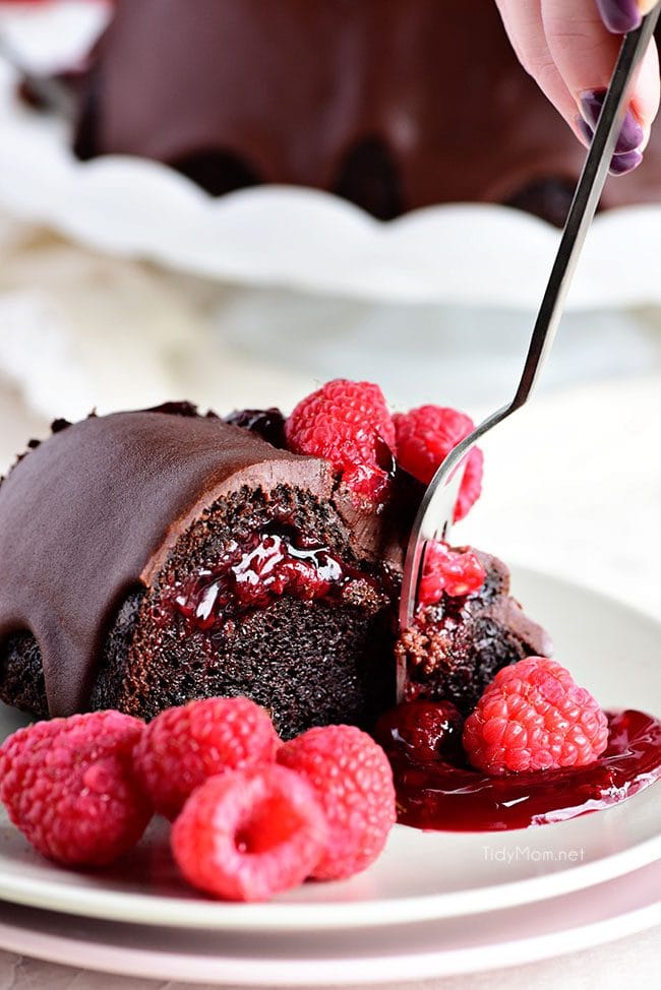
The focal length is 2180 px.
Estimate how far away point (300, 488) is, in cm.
39.3
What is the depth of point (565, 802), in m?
0.377
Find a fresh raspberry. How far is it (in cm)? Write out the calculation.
Position in the image: (347, 795)
Edges: (328, 726), (363, 868)
Size in the image = √((363 - 328)² + (868 - 726)²) = 146 px
Real size ≈ 2.3 cm
Distance from the camera = focal length · real size / size in the image = 2180 · 2.3 / 146 = 34.3 cm
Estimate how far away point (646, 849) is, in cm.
35.1
